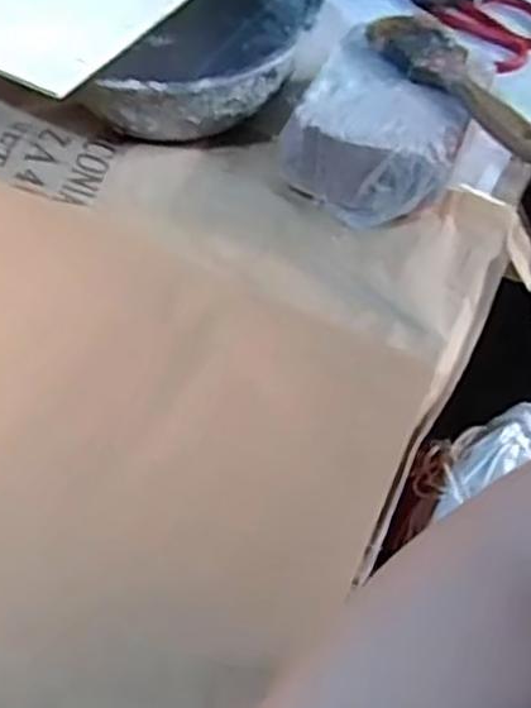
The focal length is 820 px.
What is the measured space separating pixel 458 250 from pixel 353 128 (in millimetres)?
110

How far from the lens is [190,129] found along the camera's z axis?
0.62 metres

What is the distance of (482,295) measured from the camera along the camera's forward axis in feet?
1.84

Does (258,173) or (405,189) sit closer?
(405,189)

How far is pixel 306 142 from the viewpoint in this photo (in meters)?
0.58

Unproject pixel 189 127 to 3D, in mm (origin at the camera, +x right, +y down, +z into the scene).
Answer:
(-57, -163, 621)

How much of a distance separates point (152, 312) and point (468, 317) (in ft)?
0.68

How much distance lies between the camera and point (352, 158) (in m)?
0.57

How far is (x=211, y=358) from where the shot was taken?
0.53m

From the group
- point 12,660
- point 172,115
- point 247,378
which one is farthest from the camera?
point 172,115

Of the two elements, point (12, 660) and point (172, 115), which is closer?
point (12, 660)

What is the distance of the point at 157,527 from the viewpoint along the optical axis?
537 mm

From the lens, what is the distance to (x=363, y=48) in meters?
0.62

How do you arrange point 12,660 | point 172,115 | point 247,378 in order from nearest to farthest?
point 12,660
point 247,378
point 172,115

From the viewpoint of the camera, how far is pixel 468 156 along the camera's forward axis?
63.3cm

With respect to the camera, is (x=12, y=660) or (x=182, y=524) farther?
(x=182, y=524)

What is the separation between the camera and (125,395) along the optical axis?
528 millimetres

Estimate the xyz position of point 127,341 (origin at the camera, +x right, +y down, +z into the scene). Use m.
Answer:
(-0.089, -0.006, 0.521)

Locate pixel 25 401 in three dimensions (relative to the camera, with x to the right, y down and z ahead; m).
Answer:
(-0.154, 0.031, 0.517)

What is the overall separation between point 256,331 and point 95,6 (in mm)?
275

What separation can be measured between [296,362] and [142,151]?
8.83 inches

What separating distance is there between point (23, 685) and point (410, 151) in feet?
1.32

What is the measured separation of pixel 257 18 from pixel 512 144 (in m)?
0.24
